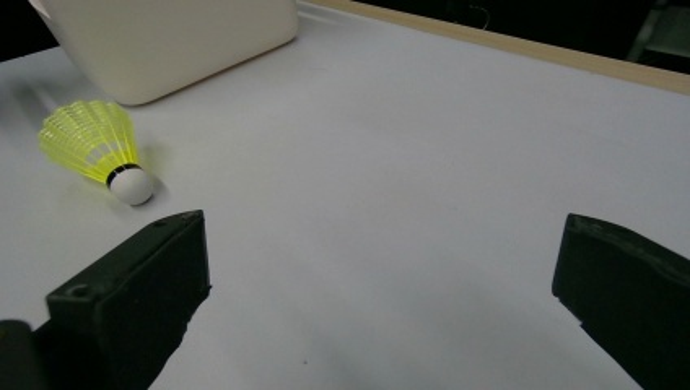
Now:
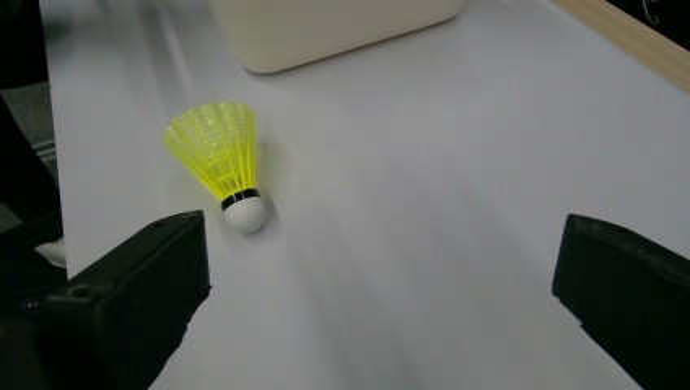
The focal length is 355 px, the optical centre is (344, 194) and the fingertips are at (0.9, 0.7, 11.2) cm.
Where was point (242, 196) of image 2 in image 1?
[124, 168]
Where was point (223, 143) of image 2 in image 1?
[98, 131]
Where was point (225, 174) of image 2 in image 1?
[105, 155]
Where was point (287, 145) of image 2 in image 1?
[168, 143]
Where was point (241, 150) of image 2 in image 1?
[117, 136]
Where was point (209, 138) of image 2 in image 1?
[83, 128]
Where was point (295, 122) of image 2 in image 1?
[173, 127]
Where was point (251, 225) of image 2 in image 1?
[139, 196]
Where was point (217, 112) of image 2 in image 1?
[87, 108]
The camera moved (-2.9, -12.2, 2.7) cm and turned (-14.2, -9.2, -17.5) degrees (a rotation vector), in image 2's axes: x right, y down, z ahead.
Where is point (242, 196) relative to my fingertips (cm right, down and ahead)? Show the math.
In image 1: (124, 168)
Lens distortion: small
Corrected for the turn = (124, 168) rotated by (14.2, 9.2, 17.5) degrees = (214, 26)
Parallax in y = 26 - 196 = -170 px
Pixels from centre = 26 - 194 = -168 px
Depth = (focal length × move down - pixels from centre × move ahead) / parallax = (355 × (-12.2) - (-168) × 2.7) / (-170) = (-4331 - (-453.6)) / (-170) = -3877.4 / (-170) = 22.8 cm
Right of the camera = (x - centre x) × depth / focal length = (242 - 344) × 22.8 / 355 = -6.6 cm
Down from the camera = (y - centre y) × depth / focal length = (196 - 194) × 22.8 / 355 = 0.1 cm
From the fingertips = (right, down, depth) - fingertips = (-6.6, 0.1, 22.8) - (0.9, 0.7, 11.2) = (-7.5, -0.6, 11.6) cm
If I closed now, would that point be between the fingertips? no
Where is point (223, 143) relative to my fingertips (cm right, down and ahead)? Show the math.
In image 1: (98, 131)
Lens distortion: small
Corrected for the turn = (98, 131) rotated by (14.2, 9.2, 17.5) degrees = (197, -20)
Parallax in y = -20 - 143 = -163 px
Pixels from centre = -20 - 194 = -214 px
Depth = (focal length × move down - pixels from centre × move ahead) / parallax = (355 × (-12.2) - (-214) × 2.7) / (-163) = (-4331 - (-577.8)) / (-163) = -3753.2 / (-163) = 23.0 cm
Right of the camera = (x - centre x) × depth / focal length = (223 - 344) × 23.0 / 355 = -7.8 cm
Down from the camera = (y - centre y) × depth / focal length = (143 - 194) × 23.0 / 355 = -3.3 cm
From the fingertips = (right, down, depth) - fingertips = (-7.8, -3.3, 23.0) - (0.9, 0.7, 11.2) = (-8.7, -4.0, 11.8) cm
If I closed now, would that point be between the fingertips? no
